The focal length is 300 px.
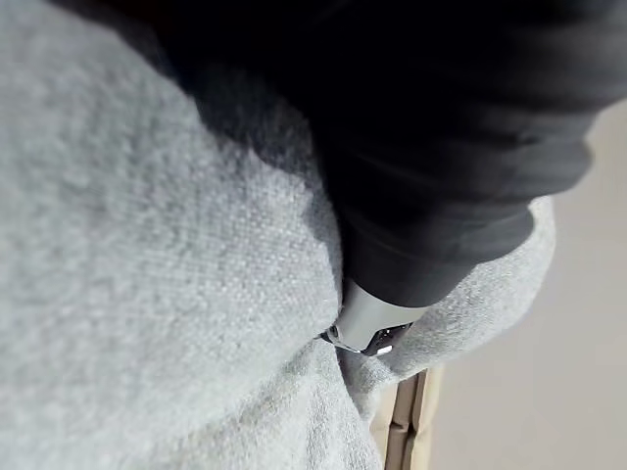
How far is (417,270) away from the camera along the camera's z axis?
0.215 feet

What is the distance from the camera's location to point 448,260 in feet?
0.21

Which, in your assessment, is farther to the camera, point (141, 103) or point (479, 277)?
point (479, 277)

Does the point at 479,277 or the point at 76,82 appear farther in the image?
the point at 479,277

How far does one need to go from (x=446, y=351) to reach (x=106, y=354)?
10.0 cm

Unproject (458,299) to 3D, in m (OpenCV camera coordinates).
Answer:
(0.043, 0.017, 0.092)

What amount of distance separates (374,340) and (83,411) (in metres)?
0.07

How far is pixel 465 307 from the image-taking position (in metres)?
0.09

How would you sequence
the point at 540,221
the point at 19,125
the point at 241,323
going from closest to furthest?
1. the point at 19,125
2. the point at 241,323
3. the point at 540,221

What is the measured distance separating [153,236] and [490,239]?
0.07 meters

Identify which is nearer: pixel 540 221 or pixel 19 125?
pixel 19 125

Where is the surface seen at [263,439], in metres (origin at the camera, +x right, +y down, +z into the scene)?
(-0.015, 0.049, 0.075)

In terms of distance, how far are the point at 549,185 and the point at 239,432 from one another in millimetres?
87

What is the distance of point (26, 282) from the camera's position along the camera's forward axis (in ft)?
0.13

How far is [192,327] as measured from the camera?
0.06 m

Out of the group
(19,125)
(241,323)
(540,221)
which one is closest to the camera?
(19,125)

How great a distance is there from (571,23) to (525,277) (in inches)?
2.87

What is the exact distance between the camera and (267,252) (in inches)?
2.31

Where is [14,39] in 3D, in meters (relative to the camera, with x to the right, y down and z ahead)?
(-0.037, -0.025, 0.035)

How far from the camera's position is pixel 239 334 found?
62mm

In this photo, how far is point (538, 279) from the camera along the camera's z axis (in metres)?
0.10

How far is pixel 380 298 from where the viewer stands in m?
0.07

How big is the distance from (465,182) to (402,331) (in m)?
0.05
